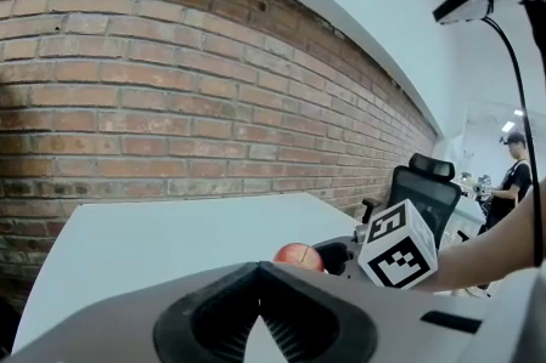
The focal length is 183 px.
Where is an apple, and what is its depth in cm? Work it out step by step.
Pixel: (297, 257)
Endpoints: (278, 250), (322, 260)
Apparent size = sqrt((322 - 278)^2 + (260 - 250)^2) = 45 px
Actual size ≈ 6.3 cm
Distance from the camera = focal length * actual size / apparent size = 183 * 6.3 / 45 = 25.6 cm
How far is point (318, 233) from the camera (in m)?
0.47
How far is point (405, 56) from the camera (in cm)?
66.2
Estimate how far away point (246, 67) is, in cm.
47.9
